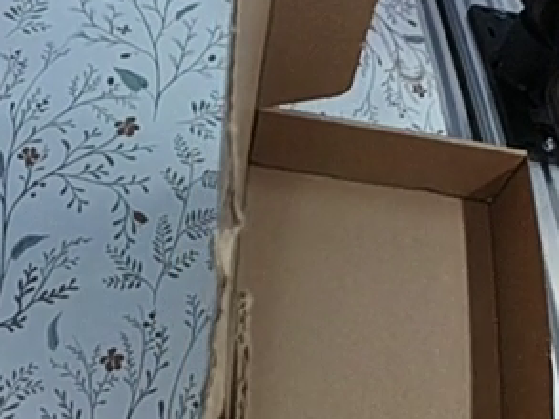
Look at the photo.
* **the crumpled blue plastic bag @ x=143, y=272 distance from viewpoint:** Crumpled blue plastic bag not found
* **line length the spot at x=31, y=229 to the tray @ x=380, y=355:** 23.6cm
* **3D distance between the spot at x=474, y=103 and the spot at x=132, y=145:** 30.0cm
